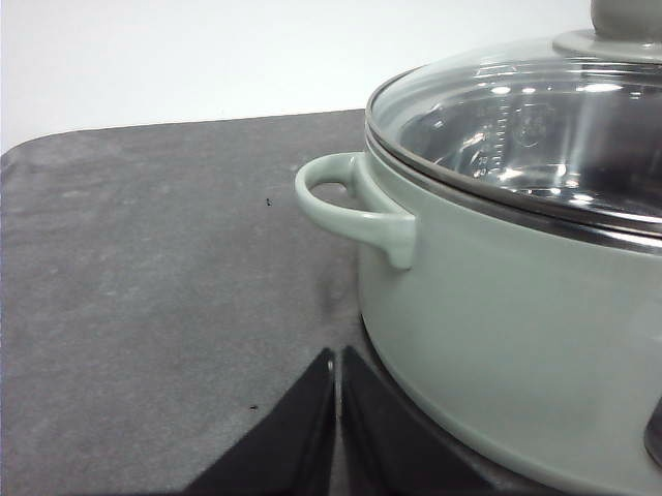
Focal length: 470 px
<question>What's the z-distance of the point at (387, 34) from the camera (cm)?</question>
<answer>67.6 centimeters</answer>
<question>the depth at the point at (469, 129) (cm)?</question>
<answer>31.2 centimeters</answer>
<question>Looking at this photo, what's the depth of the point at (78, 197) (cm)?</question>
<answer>50.0 centimeters</answer>
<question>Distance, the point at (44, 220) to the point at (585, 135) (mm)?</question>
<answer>480 millimeters</answer>
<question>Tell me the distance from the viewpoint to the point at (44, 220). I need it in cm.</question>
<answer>45.9 centimeters</answer>
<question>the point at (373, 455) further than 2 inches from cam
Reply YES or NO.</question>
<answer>YES</answer>
